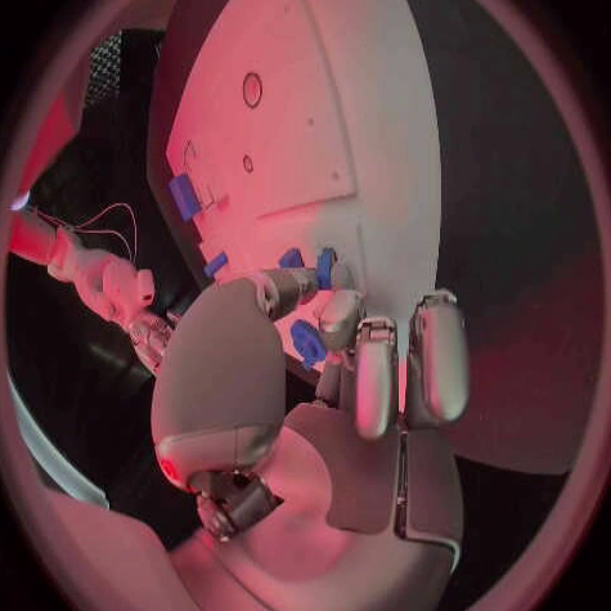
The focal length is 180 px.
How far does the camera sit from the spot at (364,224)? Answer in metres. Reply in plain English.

0.106 m or so.

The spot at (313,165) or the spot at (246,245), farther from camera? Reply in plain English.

I'd go with the spot at (246,245).

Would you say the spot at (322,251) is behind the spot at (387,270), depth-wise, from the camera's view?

Yes.

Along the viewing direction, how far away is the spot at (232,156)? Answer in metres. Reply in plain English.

Approximately 0.134 m.

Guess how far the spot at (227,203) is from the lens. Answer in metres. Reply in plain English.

The spot at (227,203) sits about 0.183 m away.

